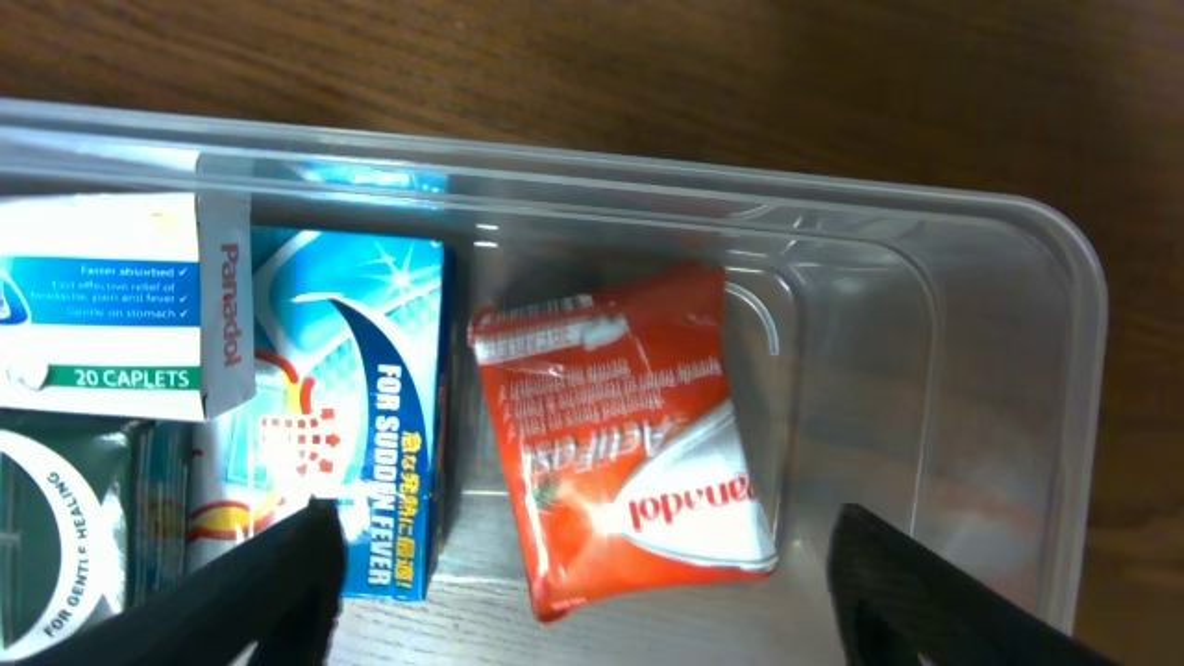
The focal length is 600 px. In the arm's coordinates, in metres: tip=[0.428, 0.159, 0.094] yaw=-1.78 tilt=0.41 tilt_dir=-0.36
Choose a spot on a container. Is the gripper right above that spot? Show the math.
Container: at (914, 335)
Going straight down, the gripper lands at: (572, 460)
Error right in the image: about 0.118 m
Error up in the image: about 0.031 m
Image right, in the arm's axes = (cos(yaw), sin(yaw)) = (cos(-1.78), sin(-1.78)) = (-0.208, -0.978)
Image up, in the arm's axes = (-sin(yaw), cos(yaw)) = (0.978, -0.208)
Move = error right * image right + error up * image up = 0.118 * (-0.208, -0.978) + 0.031 * (0.978, -0.208) = (0.006, -0.122) m
New position = tip + move = (0.428, 0.159) + (0.006, -0.122) = (0.434, 0.037) m
Distance to move = sqrt(0.006^2 + (-0.122)^2) = 0.122 m
Lined up (within 0.02 m)? 0.122 >= 0.02, so no
